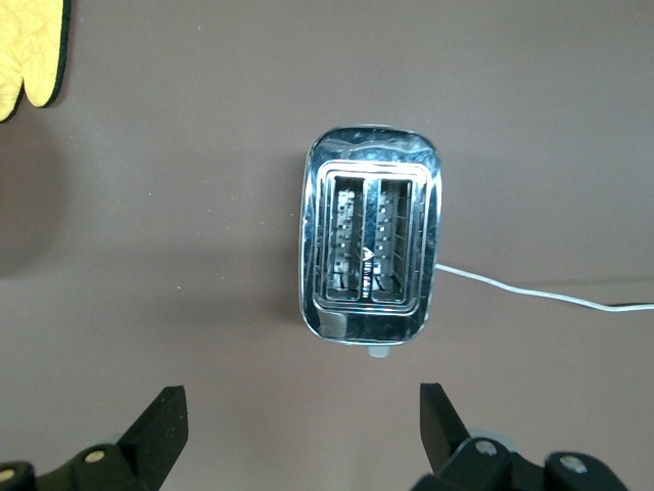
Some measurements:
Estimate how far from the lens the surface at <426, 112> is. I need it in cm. 59.8 cm
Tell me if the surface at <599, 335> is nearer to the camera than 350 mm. No
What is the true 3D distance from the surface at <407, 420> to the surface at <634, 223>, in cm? 47.9 cm
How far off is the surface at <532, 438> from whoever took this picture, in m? 0.659 m
